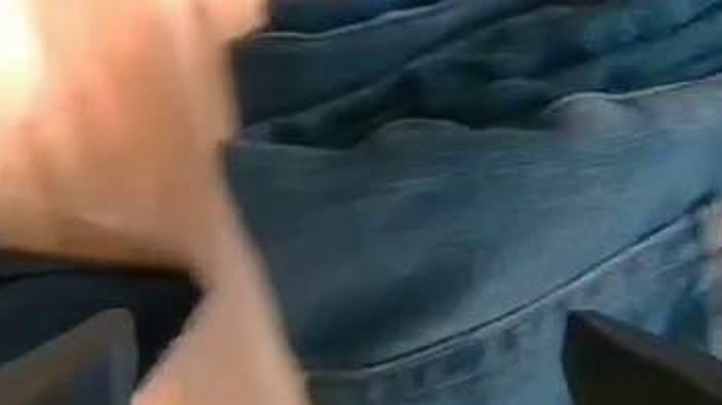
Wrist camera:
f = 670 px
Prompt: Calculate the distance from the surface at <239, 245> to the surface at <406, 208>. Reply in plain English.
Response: Straight-line distance, the surface at <239, 245> to the surface at <406, 208>: 0.075 m.

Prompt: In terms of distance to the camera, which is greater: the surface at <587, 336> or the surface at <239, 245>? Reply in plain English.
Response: Of the surface at <587, 336> and the surface at <239, 245>, the more distant from the viewpoint is the surface at <239, 245>.

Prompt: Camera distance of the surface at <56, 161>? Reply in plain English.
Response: The depth of the surface at <56, 161> is 0.191 m.

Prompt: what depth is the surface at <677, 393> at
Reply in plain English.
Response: The distance between the lens and the surface at <677, 393> is 0.083 m.

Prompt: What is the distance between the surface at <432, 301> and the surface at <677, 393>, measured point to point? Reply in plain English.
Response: As the crow flies, the surface at <432, 301> to the surface at <677, 393> is 0.084 m.

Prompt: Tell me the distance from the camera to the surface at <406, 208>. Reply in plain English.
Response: The camera's distance to the surface at <406, 208> comes out to 0.161 m.

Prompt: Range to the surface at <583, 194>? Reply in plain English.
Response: The camera's distance to the surface at <583, 194> comes out to 0.173 m.

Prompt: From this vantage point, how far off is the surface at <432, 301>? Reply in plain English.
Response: The surface at <432, 301> lies at roughly 0.164 m from the camera.

